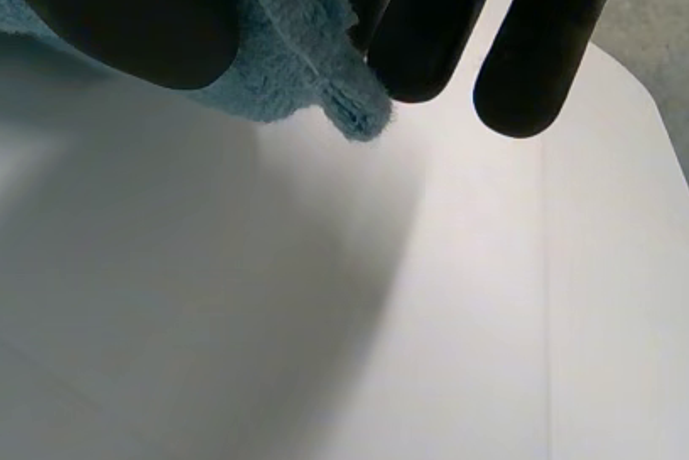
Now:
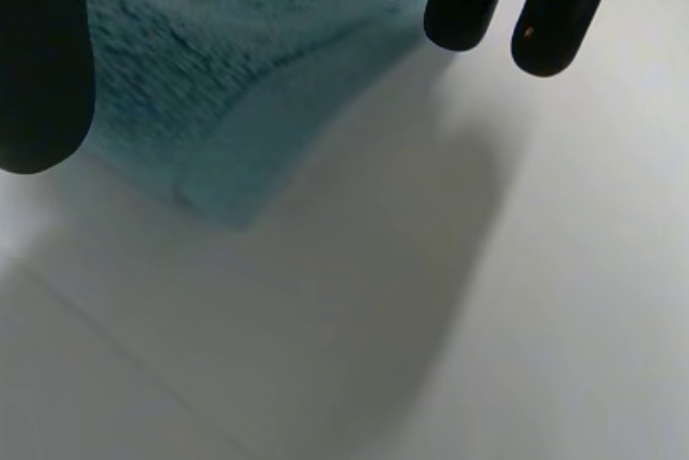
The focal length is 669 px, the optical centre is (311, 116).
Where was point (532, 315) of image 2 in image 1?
[386, 320]
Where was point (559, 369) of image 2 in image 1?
[408, 362]
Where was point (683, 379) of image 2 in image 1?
[503, 363]
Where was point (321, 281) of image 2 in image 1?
[213, 304]
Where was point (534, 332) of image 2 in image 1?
[387, 334]
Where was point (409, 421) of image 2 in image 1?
[291, 413]
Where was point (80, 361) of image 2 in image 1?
[13, 385]
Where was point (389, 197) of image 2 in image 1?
[265, 229]
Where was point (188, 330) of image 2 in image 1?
[104, 352]
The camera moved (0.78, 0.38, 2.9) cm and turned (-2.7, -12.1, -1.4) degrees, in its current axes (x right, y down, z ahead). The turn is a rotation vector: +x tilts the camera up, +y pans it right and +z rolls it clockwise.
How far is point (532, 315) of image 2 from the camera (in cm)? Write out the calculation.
In image 1: (386, 320)
Lens distortion: small
Without the rotation = (386, 320) rotated by (2.7, 12.1, 1.4) degrees = (528, 298)
Disparity in y = 298 - 315 = -17 px
Pixels from centre = 298 - 116 = 182 px
Depth = (focal length × move down - pixels from centre × move ahead) / disparity = (669 × 0.38 - 182 × 2.9) / (-17) = (254.22 - 527.8) / (-17) = -273.58 / (-17) = 16.1 cm
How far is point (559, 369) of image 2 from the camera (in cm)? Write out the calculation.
In image 1: (408, 362)
Lens distortion: small
Without the rotation = (408, 362) rotated by (2.7, 12.1, 1.4) degrees = (550, 343)
Disparity in y = 343 - 369 = -26 px
Pixels from centre = 343 - 116 = 227 px
Depth = (focal length × move down - pixels from centre × move ahead) / disparity = (669 × 0.38 - 227 × 2.9) / (-26) = (254.22 - 658.3) / (-26) = -404.08 / (-26) = 15.5 cm
